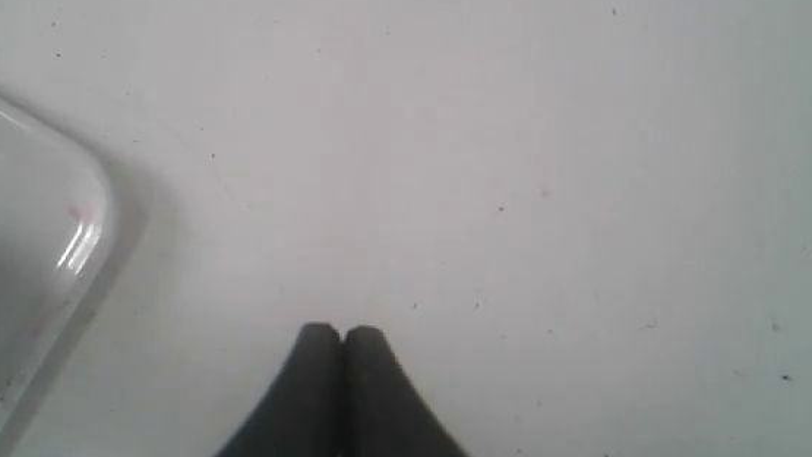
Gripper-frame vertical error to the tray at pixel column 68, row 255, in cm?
down by 5.0cm
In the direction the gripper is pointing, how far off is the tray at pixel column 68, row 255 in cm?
15.7cm
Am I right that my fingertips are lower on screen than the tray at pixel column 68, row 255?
yes
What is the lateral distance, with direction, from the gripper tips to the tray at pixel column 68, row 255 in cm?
left by 10.5cm
